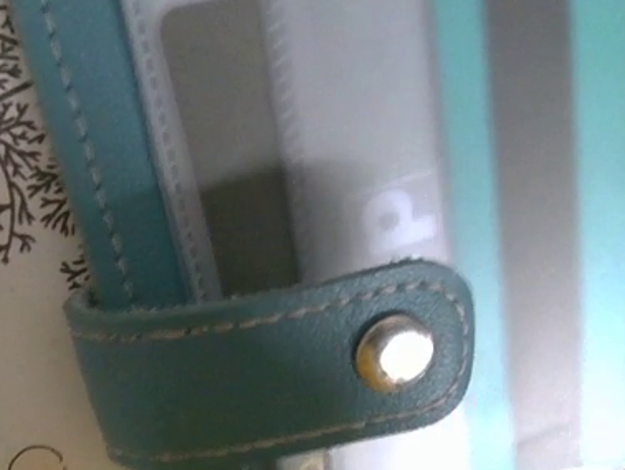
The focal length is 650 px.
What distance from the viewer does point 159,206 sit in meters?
0.077

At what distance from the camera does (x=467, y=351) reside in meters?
0.078

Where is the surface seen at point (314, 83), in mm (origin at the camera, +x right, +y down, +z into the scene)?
(0, -19, 81)

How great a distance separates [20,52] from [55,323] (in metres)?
0.033

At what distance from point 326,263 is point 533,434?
0.055 metres

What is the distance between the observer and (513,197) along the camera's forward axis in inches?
3.84

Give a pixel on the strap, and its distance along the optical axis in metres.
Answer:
[267, 376], 0.072 metres

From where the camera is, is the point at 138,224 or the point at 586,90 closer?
the point at 138,224

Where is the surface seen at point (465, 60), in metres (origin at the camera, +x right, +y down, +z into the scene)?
(0.020, -0.023, 0.089)

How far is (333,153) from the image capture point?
0.084 metres

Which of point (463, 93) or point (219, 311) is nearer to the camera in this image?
point (219, 311)

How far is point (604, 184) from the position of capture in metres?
0.107

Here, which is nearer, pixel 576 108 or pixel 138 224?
pixel 138 224

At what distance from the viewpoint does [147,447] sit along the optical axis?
0.072 m

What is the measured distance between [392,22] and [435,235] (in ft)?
0.096

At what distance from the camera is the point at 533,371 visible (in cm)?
10.9

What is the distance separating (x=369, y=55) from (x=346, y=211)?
2.0cm

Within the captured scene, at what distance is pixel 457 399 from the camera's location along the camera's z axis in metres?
0.079
